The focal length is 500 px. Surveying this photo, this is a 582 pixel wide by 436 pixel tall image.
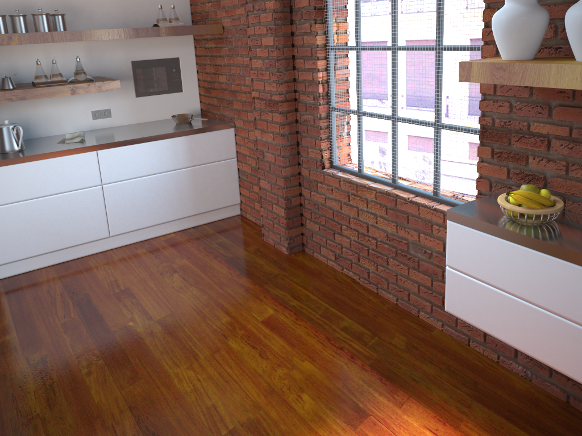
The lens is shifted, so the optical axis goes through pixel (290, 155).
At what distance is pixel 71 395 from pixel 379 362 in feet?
4.89

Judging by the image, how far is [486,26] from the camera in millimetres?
2175

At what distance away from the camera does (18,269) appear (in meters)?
3.66

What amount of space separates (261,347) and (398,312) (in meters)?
0.83

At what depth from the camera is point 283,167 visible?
358 cm

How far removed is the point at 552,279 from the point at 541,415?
2.51 feet

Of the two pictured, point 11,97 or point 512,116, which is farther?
point 11,97

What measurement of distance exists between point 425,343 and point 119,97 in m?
3.31

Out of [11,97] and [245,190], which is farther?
[245,190]

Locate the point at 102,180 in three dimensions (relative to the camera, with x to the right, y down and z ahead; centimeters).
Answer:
(-146, 20, 386)

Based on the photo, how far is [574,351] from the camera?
173cm

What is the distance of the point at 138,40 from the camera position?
4.52m

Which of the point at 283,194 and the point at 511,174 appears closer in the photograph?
the point at 511,174

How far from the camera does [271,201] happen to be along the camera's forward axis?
383cm

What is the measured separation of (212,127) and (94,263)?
143 cm

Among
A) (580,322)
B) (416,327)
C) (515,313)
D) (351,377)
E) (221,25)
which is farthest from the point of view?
(221,25)

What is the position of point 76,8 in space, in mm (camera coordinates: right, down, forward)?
(-1802, -1235, 4200)

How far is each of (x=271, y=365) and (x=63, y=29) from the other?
2.93 meters

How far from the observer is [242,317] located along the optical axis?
9.68 ft

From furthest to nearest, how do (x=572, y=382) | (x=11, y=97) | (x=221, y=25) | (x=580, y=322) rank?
(x=221, y=25)
(x=11, y=97)
(x=572, y=382)
(x=580, y=322)

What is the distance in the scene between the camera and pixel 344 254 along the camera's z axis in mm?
3360

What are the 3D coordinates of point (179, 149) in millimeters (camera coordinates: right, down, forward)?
(-930, -51, 4163)

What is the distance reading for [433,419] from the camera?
2117 millimetres
